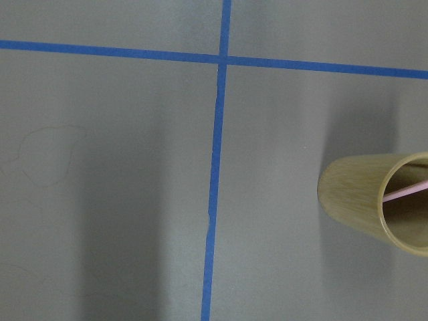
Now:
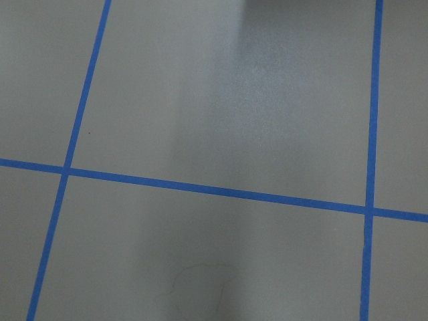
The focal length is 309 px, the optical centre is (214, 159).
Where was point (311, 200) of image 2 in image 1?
[162, 52]
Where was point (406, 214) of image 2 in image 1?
[260, 61]
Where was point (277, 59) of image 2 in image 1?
out of view
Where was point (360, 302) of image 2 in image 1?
[212, 151]
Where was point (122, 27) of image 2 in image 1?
out of view
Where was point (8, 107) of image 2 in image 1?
out of view
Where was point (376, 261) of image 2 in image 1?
[228, 111]
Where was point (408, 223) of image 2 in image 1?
[261, 70]
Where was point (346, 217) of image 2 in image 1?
[198, 68]
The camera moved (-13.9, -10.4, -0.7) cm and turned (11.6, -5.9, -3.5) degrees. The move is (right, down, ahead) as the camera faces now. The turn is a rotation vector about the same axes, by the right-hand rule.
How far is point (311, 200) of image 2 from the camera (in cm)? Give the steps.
Same point in image 1: (162, 52)
Lens distortion: small
Corrected for the turn = (162, 52) rotated by (-11.6, 5.9, 3.5) degrees = (200, 117)
Parallax in x = 200 - 311 = -111 px
Pixels from centre = 200 - 214 = -14 px
Depth = (focal length × move right - pixels from centre × move ahead) / parallax = (309 × (-13.9) - (-14) × (-0.7)) / (-111) = (-4295.1 - 9.8) / (-111) = -4304.9 / (-111) = 38.8 cm
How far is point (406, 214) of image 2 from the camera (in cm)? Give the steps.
Same point in image 1: (260, 61)
Lens distortion: small
Corrected for the turn = (260, 61) rotated by (-11.6, 5.9, 3.5) degrees = (295, 129)
Parallax in x = 295 - 406 = -111 px
Pixels from centre = 295 - 214 = 81 px
Depth = (focal length × move right - pixels from centre × move ahead) / parallax = (309 × (-13.9) - 81 × (-0.7)) / (-111) = (-4295.1 - (-56.7)) / (-111) = -4238.4 / (-111) = 38.2 cm
